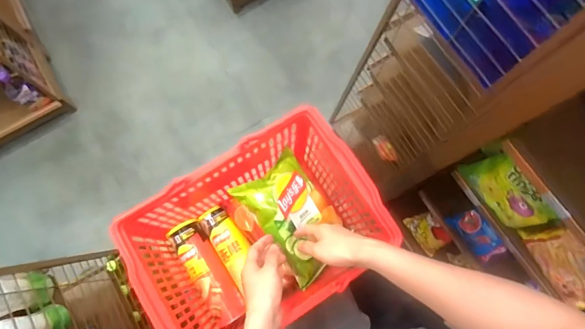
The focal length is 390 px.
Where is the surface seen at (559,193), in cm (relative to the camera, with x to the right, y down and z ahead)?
(45.4, 4.9, 66.7)

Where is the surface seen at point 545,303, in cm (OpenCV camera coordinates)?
(24.7, 13.5, 38.2)

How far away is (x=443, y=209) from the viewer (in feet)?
3.761

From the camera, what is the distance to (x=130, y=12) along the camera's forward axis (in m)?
1.864

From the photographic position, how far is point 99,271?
98.6 cm

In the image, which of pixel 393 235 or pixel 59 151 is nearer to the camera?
pixel 393 235

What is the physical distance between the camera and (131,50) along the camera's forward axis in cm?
177.2

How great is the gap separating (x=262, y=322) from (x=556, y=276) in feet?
2.178

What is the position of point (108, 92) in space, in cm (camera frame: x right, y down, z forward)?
(-80.4, -31.6, 171.4)

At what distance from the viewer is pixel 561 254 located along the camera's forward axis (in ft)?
2.550

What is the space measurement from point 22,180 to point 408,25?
164.8 centimetres

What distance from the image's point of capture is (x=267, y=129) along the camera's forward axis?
0.705m

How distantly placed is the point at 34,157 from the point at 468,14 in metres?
1.723

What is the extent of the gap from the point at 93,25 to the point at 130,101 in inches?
18.09

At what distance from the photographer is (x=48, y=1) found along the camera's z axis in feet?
5.978

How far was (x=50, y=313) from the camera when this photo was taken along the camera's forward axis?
0.706 meters

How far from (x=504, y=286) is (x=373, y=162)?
0.917 m

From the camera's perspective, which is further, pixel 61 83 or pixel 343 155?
pixel 61 83

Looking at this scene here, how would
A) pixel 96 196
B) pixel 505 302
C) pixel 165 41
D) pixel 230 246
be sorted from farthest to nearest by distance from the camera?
pixel 165 41 > pixel 96 196 > pixel 230 246 > pixel 505 302

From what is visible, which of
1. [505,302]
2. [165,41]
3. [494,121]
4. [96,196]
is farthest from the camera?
[165,41]

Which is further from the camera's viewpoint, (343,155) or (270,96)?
(270,96)

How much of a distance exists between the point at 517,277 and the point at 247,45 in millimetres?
1252

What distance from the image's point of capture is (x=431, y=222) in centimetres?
133.4
